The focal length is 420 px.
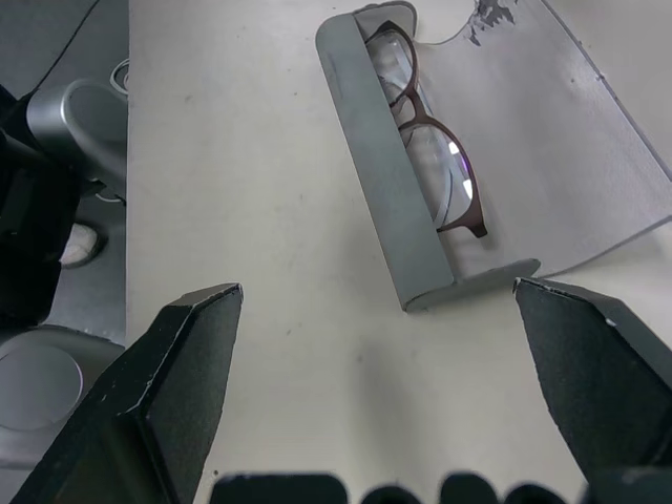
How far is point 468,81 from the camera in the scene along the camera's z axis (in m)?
0.228

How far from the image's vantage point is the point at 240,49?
0.237m

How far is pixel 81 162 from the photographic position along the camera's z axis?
1.180ft

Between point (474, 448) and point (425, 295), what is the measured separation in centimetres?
5.8

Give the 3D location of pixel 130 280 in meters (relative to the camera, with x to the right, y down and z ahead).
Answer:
(-0.087, 0.012, 0.180)

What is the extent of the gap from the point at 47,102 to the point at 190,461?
0.348m

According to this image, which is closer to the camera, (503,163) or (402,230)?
(402,230)

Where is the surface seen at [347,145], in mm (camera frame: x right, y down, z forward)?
(9, -54, 209)

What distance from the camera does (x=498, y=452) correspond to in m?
0.147

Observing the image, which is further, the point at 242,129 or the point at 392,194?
the point at 242,129

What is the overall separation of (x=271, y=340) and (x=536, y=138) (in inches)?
6.53

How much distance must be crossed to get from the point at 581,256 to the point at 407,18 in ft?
0.491

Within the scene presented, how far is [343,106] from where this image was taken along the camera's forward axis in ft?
0.652

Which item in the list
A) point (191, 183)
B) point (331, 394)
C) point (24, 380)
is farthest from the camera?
point (24, 380)

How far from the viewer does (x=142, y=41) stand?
0.795ft

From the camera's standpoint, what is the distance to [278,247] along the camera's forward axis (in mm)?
185

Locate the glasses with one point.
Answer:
(432, 156)

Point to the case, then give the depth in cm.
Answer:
[382,179], 17.7 cm

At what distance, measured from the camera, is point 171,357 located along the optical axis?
6.6cm
